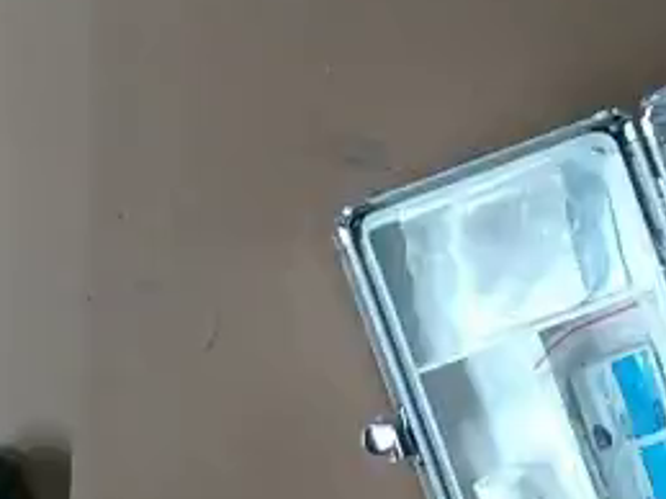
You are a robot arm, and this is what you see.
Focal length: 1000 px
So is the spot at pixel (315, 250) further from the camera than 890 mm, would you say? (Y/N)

N

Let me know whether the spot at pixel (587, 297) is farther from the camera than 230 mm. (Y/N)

Y

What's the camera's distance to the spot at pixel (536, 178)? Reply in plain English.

548 mm or so.

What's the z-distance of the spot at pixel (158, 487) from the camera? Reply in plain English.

Somewhere near 631 mm.

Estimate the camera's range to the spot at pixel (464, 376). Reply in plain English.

About 554 mm from the camera.

